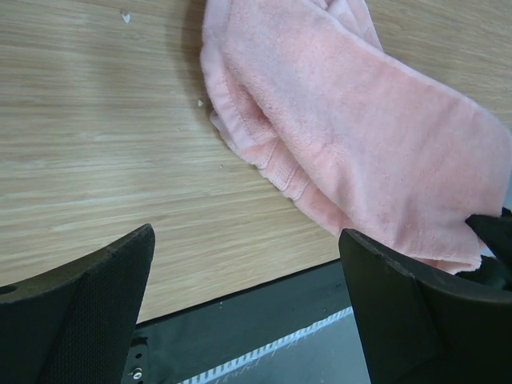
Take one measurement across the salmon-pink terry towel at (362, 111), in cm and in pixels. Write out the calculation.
Real size ≈ 17.3 cm
Edges: (288, 197), (403, 64)
Size in the image = √((403 − 288)² + (197 − 64)²) = 176 px
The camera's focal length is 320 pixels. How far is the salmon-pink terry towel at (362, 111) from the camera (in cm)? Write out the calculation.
Depth = focal length × real size / size in the image = 320 × 17.3 / 176 = 31.5 cm
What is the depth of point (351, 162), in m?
0.299
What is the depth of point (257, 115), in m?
0.248
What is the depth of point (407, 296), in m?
0.085
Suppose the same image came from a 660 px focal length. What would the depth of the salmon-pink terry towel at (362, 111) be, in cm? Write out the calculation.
Depth = focal length × real size / size in the image = 660 × 17.3 / 176 = 64.9 cm
